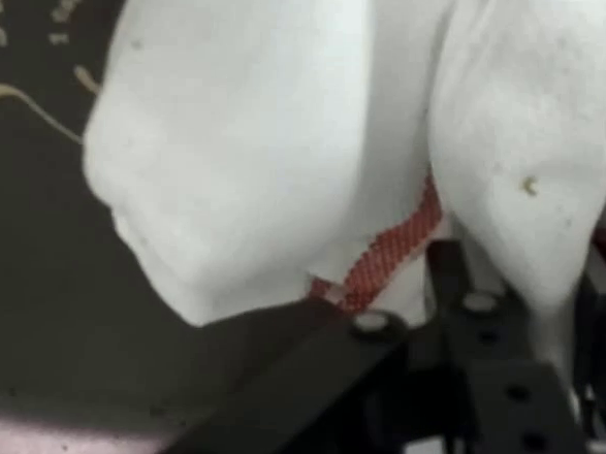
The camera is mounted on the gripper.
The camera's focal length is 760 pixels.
camera to point <2, 29> distance pls
roughly 16.0 cm
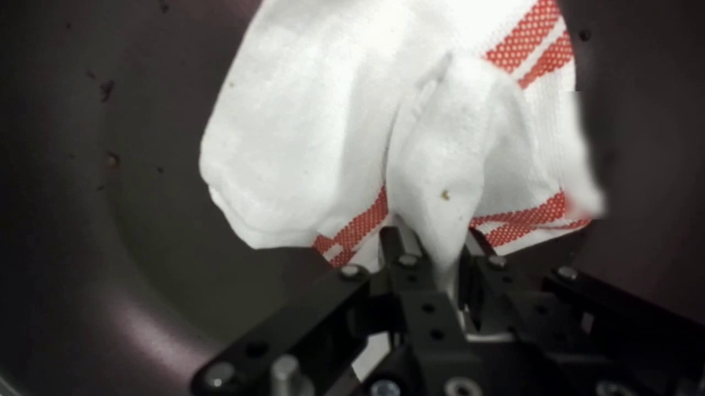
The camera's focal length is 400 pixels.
camera to the towel at <292, 138> distance pls
roughly 15.5 cm
